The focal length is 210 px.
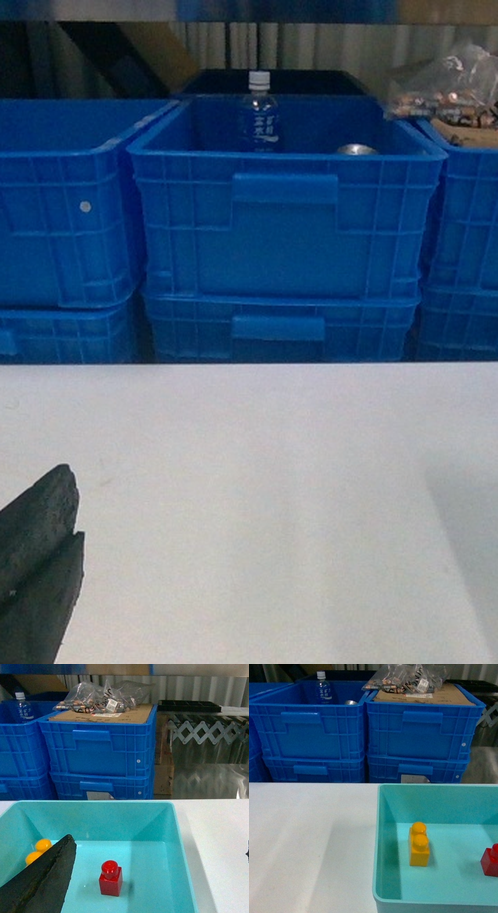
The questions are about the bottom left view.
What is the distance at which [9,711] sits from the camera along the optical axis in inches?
38.12

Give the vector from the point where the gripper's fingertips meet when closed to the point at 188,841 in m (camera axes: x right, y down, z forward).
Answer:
(0.122, 0.091, 0.346)

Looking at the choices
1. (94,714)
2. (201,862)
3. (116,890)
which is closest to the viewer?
(116,890)

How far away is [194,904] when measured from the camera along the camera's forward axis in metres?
0.22

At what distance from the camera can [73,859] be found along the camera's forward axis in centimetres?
9.7

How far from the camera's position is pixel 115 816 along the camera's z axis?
0.43m

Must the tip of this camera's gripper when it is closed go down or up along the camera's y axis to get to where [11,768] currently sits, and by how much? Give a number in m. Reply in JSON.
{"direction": "up", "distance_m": 0.083}

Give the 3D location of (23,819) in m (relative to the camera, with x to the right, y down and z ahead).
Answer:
(-0.201, 0.062, 0.435)

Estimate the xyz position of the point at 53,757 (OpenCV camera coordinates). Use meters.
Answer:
(-0.214, -0.091, 0.655)

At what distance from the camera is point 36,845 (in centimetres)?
37.5

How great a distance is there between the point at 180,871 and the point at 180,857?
0.02m

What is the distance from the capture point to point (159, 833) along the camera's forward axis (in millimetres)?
437

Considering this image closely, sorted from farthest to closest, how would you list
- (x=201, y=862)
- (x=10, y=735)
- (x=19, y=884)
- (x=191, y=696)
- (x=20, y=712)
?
(x=191, y=696) > (x=20, y=712) > (x=10, y=735) > (x=201, y=862) > (x=19, y=884)

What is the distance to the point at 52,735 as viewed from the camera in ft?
2.03

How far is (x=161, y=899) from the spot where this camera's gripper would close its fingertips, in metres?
0.28

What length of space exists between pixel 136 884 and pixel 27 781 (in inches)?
18.39

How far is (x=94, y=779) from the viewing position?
655 millimetres

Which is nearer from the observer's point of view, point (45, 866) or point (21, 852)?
point (45, 866)

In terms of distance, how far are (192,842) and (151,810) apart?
12.2 centimetres

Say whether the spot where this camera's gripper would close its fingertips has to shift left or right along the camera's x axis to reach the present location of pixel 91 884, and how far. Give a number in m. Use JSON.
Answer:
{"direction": "left", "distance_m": 0.075}

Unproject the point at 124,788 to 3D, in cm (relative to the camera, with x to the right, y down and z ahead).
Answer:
(0.1, 0.0, 65.4)

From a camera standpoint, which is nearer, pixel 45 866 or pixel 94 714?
pixel 45 866

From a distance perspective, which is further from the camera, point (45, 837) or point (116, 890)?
point (45, 837)

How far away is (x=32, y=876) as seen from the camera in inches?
2.92

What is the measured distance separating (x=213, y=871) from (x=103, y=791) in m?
0.41

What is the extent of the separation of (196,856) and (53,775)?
488 mm

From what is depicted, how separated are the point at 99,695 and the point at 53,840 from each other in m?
0.56
